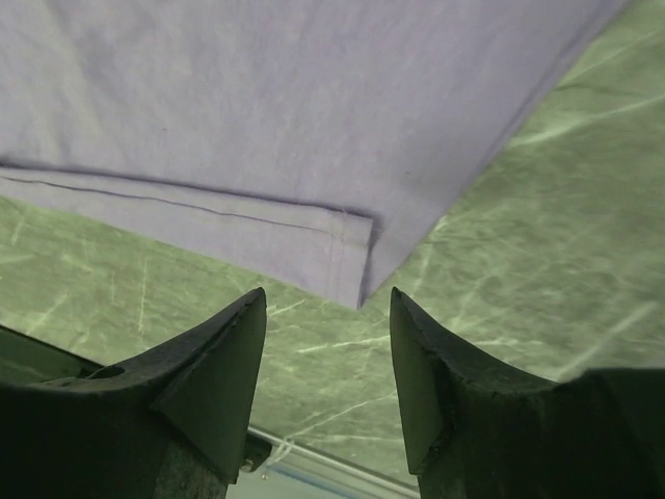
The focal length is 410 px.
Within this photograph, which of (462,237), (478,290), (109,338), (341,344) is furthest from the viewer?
(109,338)

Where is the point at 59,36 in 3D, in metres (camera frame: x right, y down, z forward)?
(-0.130, -0.098, 0.187)

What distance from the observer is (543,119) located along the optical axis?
0.577 ft

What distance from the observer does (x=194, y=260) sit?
0.266 m

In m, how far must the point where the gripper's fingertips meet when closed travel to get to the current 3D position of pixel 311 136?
0.088

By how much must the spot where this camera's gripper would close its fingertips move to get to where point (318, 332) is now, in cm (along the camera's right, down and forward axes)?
(-1.1, 4.2, 14.2)

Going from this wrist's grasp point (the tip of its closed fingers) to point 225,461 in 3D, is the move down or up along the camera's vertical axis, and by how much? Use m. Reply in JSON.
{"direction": "down", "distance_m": 0.034}

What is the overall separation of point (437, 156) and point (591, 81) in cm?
6.8

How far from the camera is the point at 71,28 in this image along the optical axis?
0.184 m

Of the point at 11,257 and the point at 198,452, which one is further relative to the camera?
the point at 11,257

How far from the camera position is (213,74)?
187mm

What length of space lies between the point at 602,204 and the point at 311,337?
198 millimetres

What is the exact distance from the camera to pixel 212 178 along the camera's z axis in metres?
0.223

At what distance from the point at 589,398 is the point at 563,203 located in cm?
19.0

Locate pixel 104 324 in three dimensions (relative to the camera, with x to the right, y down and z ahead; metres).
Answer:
(-0.193, 0.063, 0.331)

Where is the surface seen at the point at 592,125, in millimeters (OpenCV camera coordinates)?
(109, -53, 174)

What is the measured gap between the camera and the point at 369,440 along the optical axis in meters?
0.380

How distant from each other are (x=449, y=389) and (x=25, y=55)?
243mm

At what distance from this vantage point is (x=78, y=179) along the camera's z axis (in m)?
0.239

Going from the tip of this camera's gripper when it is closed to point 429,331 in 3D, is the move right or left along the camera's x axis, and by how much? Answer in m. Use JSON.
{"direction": "right", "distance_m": 0.028}

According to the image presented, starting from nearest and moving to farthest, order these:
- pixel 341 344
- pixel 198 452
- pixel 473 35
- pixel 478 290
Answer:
pixel 198 452 → pixel 473 35 → pixel 478 290 → pixel 341 344

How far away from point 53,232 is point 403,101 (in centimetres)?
24.4

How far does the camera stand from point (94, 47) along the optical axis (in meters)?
0.188

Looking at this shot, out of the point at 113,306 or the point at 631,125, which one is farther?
the point at 113,306

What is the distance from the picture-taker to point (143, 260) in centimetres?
27.4

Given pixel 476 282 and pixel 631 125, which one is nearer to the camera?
pixel 631 125

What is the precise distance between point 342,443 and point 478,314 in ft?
0.712
